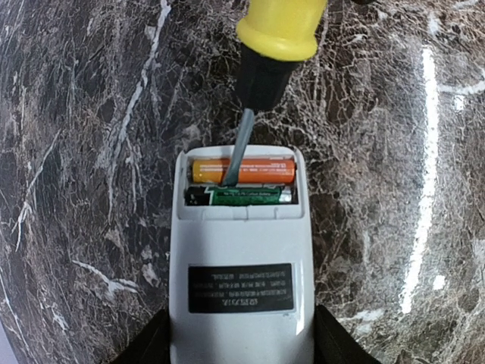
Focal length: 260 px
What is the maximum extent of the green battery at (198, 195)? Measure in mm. 42 mm, roughly.
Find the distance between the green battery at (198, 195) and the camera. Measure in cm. Approximately 10.2 cm.
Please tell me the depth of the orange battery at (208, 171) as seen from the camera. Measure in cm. 10.4 cm from the camera.
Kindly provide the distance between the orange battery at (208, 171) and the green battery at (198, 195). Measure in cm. 1.1 cm
